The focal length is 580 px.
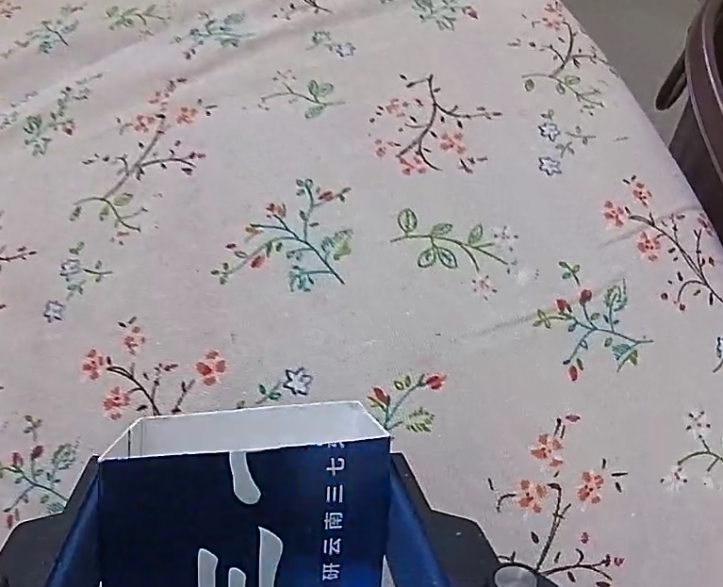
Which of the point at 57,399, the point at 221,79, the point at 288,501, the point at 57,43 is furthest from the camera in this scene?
the point at 57,43

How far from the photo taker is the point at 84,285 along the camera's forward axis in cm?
20.6

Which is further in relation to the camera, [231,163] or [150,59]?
[150,59]

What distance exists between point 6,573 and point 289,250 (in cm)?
15.3

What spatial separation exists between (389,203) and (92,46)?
7.38 inches

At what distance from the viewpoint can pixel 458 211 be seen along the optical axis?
0.690 feet

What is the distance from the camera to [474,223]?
8.19 inches

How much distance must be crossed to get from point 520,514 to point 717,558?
0.076 metres

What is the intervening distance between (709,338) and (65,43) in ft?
1.104

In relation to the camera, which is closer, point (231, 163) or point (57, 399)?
point (57, 399)

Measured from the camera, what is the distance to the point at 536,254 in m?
0.201

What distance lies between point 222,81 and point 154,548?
210mm

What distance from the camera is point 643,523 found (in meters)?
0.161

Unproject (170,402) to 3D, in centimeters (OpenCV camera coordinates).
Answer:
(-6.3, 3.7, 18.4)

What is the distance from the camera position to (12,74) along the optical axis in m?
0.264

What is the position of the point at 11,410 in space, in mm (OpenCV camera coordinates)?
(-129, 43, 185)

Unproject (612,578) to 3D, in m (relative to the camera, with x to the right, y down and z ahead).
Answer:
(0.083, 0.085, 0.155)

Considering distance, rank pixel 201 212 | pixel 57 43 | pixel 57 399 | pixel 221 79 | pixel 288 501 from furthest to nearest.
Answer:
pixel 57 43, pixel 221 79, pixel 201 212, pixel 57 399, pixel 288 501

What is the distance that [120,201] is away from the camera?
0.221 meters

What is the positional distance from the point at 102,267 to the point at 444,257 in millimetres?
129

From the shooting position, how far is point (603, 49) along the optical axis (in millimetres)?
600

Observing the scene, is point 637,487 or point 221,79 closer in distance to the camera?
point 637,487

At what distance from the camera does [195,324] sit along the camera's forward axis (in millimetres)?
196
